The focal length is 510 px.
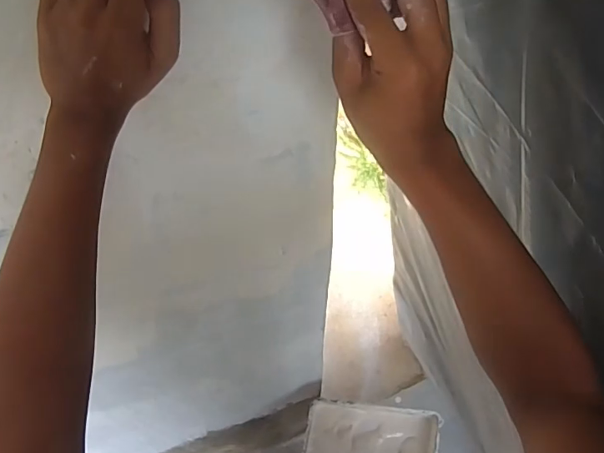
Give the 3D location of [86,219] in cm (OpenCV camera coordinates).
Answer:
(-13.8, -0.4, 30.8)

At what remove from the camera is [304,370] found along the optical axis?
3.143 ft

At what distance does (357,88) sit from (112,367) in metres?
0.56

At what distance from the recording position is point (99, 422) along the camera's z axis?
82.0 centimetres

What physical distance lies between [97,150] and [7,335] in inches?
5.21

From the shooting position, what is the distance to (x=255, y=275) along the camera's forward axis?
629 mm

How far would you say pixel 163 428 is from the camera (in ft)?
3.10

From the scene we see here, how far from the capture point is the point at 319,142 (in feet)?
1.62

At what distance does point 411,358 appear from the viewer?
164.0 centimetres

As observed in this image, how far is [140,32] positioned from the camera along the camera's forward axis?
11.12 inches

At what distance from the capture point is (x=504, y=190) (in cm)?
41.7

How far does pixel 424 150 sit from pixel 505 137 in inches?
4.28

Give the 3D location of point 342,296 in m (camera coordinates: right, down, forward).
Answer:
(0.140, 0.243, 1.772)

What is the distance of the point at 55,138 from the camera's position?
30.5 cm

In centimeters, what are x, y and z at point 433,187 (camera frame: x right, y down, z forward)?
(8.6, -2.6, 32.9)
